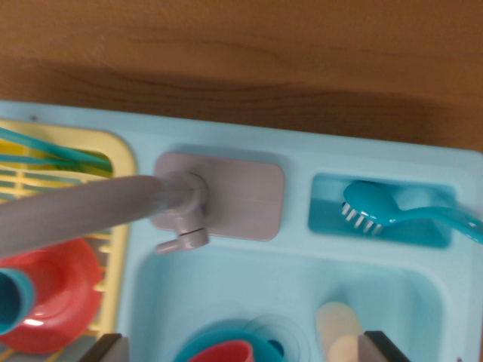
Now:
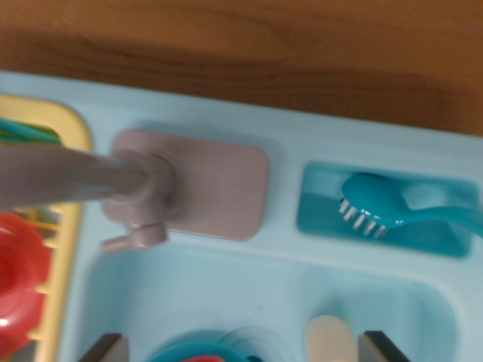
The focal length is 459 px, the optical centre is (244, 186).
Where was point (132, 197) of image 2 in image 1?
[184, 209]
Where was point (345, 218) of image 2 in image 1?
[347, 219]
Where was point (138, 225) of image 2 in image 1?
[186, 230]
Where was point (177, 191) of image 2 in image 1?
[211, 202]
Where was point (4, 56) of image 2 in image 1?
[40, 86]
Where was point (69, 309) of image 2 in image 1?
[121, 303]
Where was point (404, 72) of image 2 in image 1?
[391, 91]
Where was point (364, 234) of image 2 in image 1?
[364, 231]
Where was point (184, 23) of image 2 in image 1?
[199, 53]
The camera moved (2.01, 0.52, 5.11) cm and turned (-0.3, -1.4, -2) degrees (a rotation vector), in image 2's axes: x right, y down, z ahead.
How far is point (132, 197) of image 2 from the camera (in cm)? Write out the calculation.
Match in image 1: (184, 209)
Lens distortion: small
Corrected for the turn = (184, 209) rotated by (0.3, 1.4, 2) degrees = (195, 205)
Disparity in x = 195 − 132 = 63 px
Pixels from centre = 195 − 244 = -49 px
Depth = (focal length × move right − pixels from centre × move ahead) ÷ disparity = (459 × 2.01 − (-49) × 5.11) ÷ 63 = (922.59 − (-250.39)) ÷ 63 = 1172.98 ÷ 63 = 18.6 cm
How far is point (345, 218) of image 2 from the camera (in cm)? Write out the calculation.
Match in image 1: (347, 219)
Lens distortion: small
Corrected for the turn = (347, 219) rotated by (0.3, 1.4, 2) degrees = (358, 221)
Disparity in x = 358 − 345 = 13 px
Pixels from centre = 358 − 244 = 114 px
Depth = (focal length × move right − pixels from centre × move ahead) ÷ disparity = (459 × 2.01 − 114 × 5.11) ÷ 13 = (922.59 − 582.54) ÷ 13 = 340.05 ÷ 13 = 26.2 cm
